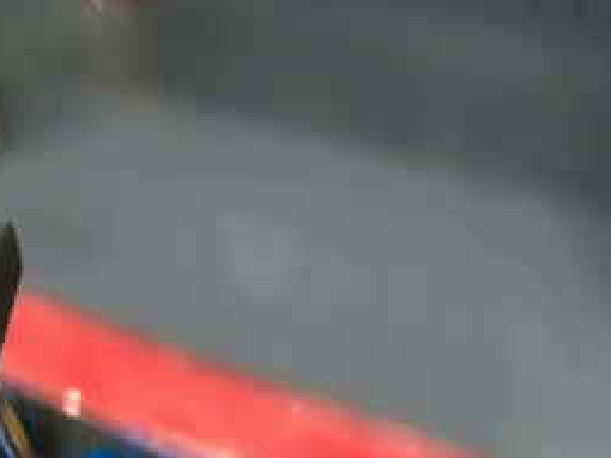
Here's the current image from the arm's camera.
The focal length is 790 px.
Need depth of pixel 113,87 from the camera. Reply in plain English.
Answer:
By my estimate, pixel 113,87 is 44.5 cm from the camera.
What depth does the camera see pixel 578,245 at? Reply in plain English.
Answer:
The camera sees pixel 578,245 at a depth of 34.5 cm.
What's the distance to pixel 192,27 from the camera position? Reply in plain English.
Answer:
Along the camera's viewing axis, pixel 192,27 is 48.9 cm out.
Let me know the depth of pixel 475,22. Reply in plain English.
Answer:
In this image, the depth of pixel 475,22 is roughly 47.8 cm.
Which is farther from the spot the photo was taken from, pixel 415,363 or pixel 461,183? Reply in plain English.
Answer:
Given pixel 415,363 and pixel 461,183, the farther one from the lens is pixel 461,183.
Distance from pixel 3,140 to pixel 415,363? Reply in plain English.
Answer:
Going straight from pixel 415,363 to pixel 3,140 covers 25.3 cm.
